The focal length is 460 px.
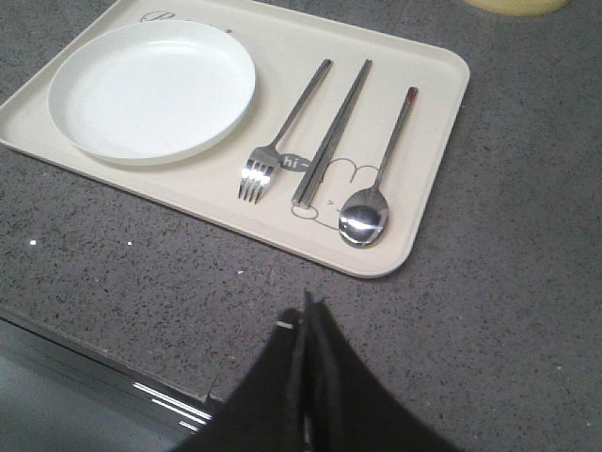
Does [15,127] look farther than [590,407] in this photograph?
Yes

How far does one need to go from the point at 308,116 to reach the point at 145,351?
24.0cm

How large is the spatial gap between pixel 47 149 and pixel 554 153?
0.43 meters

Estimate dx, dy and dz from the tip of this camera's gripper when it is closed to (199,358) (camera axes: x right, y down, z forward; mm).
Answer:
(-67, 61, 187)

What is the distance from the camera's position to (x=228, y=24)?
497mm

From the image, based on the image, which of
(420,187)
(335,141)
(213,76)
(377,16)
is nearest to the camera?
(420,187)

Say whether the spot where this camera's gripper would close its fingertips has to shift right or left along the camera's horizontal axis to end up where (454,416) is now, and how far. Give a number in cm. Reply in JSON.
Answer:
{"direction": "right", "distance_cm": 9.2}

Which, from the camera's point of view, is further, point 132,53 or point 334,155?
point 132,53

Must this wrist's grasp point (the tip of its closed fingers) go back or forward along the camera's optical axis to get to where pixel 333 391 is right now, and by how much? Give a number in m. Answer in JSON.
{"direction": "back", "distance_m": 0.040}

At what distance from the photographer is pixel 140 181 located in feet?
1.25

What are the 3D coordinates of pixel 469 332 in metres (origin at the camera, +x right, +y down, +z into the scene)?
(0.115, 0.079, 0.312)

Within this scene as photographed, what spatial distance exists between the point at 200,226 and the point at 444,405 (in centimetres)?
21.1

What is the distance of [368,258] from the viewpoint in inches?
13.36

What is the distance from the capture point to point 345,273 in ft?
1.11

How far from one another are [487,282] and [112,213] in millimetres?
288

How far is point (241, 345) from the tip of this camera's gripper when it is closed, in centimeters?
20.3

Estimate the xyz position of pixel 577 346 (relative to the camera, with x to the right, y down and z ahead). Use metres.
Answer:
(0.183, 0.086, 0.306)

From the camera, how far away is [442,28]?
49.6cm

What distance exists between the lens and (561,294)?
326 millimetres

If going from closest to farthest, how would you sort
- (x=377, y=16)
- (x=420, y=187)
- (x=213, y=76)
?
(x=420, y=187), (x=213, y=76), (x=377, y=16)

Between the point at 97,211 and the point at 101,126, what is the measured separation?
8.9 cm

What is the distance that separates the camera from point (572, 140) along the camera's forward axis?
0.41 meters

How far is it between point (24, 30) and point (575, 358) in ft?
1.92

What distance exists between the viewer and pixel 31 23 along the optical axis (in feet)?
1.66

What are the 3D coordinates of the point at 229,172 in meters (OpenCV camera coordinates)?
(-0.058, -0.035, 0.387)

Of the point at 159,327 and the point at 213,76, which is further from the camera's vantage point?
the point at 213,76

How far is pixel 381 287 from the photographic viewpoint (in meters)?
0.33
